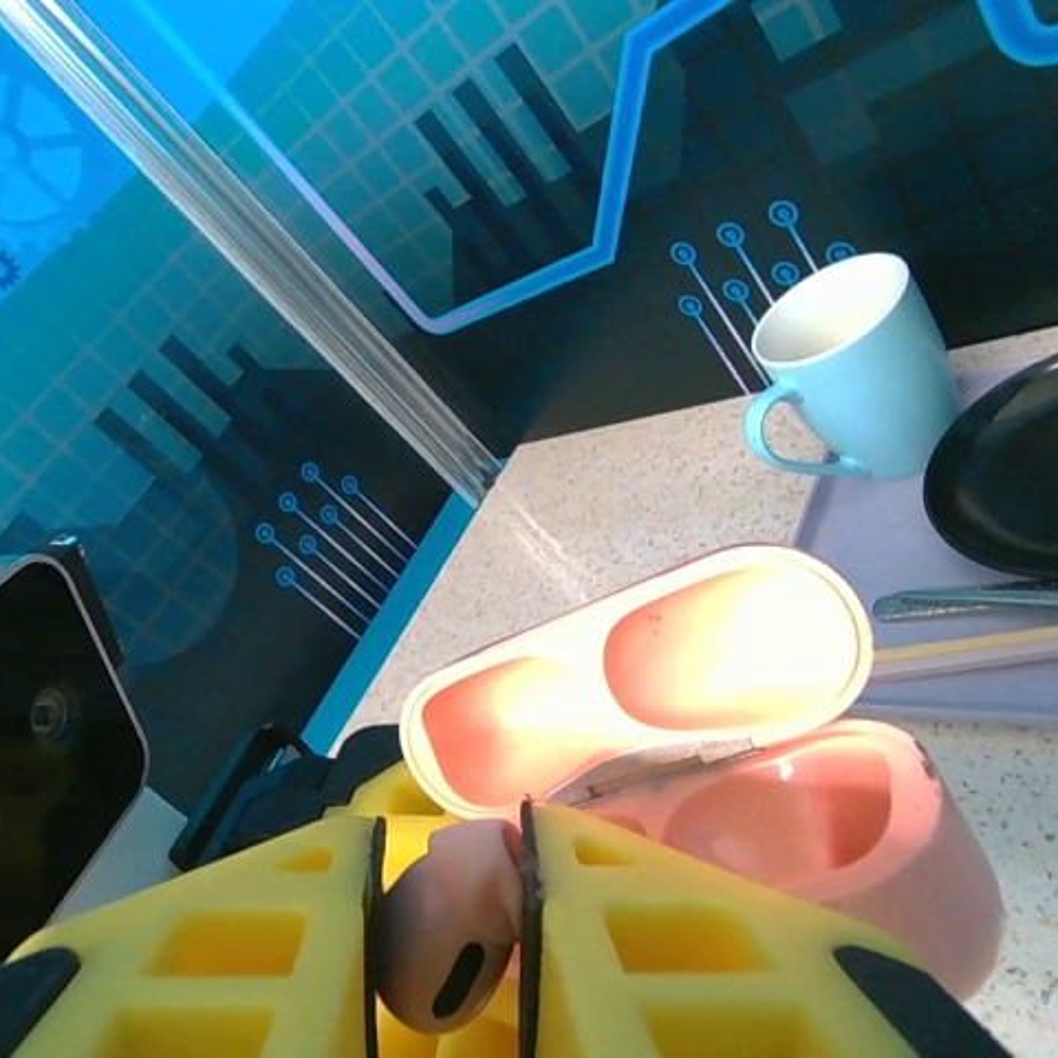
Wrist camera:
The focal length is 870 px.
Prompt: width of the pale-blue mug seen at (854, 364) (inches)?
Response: Somewhere near 4.0 in.

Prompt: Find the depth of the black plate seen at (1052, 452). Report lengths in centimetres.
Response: About 41.0 cm from the camera.

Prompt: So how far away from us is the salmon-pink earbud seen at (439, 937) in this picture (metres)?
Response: Somewhere near 0.078 m.

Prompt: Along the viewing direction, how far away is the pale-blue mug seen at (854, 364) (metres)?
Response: I'd estimate 0.425 m.

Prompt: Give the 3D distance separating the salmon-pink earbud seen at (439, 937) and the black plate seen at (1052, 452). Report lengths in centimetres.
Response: Around 45.1 cm.

